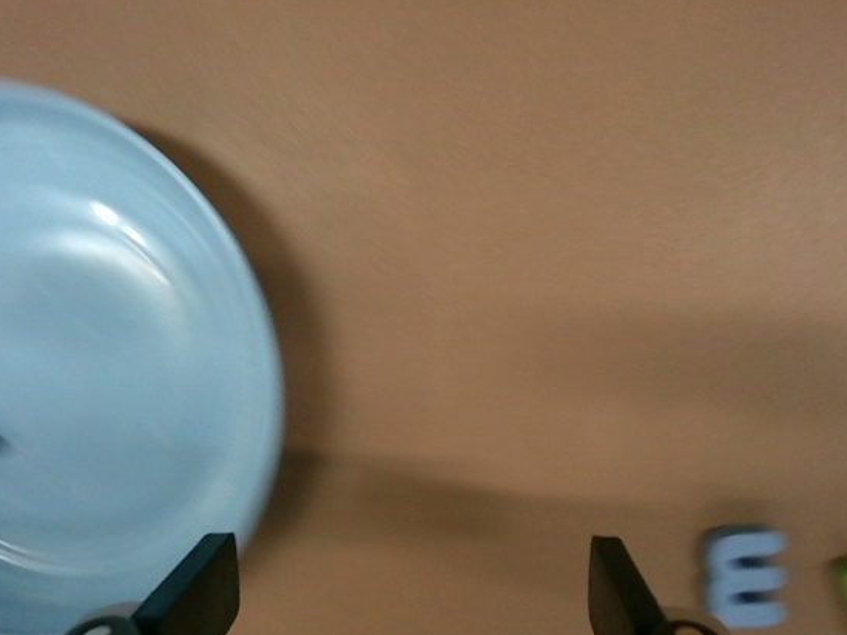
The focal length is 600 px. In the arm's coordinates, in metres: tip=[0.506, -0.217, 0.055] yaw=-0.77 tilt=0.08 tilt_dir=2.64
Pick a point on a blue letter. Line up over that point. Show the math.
Blue letter: pixel (747, 574)
Where the gripper would land: (435, 490)
Gap right in the picture ~ 0.113 m
Gap up in the picture ~ -0.029 m
Picture right, in the arm's axes = (cos(yaw), sin(yaw)) = (cos(-0.77), sin(-0.77)) = (0.718, -0.696)
Picture up, in the arm's axes = (-sin(yaw), cos(yaw)) = (0.696, 0.718)
Move = gap right * picture right + gap up * picture up = 0.113 * (0.718, -0.696) + (-0.029) * (0.696, 0.718) = (0.061, -0.099) m
Goal = tip + move = (0.506, -0.217) + (0.061, -0.099) = (0.567, -0.316) m
Length of the move = sqrt(0.061**2 + (-0.099)**2) = 0.116 m
Lined up before the move (within 0.02 m)? 0.116 >= 0.02, so no
